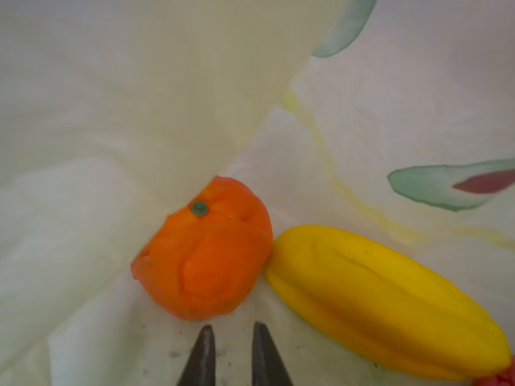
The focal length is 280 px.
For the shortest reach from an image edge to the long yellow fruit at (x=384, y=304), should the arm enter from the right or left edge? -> Right
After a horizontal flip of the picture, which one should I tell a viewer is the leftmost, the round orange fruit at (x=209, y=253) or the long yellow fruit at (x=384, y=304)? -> The long yellow fruit
